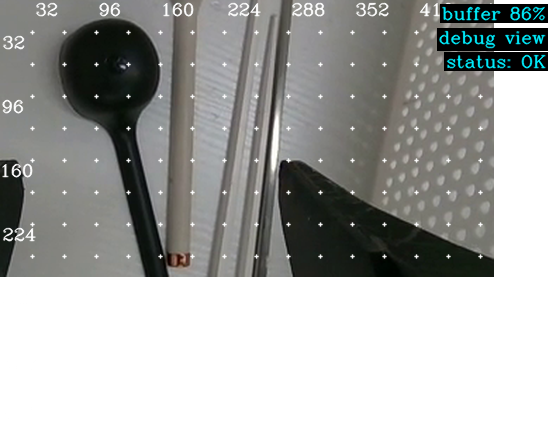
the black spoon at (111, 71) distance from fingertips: 4 in.
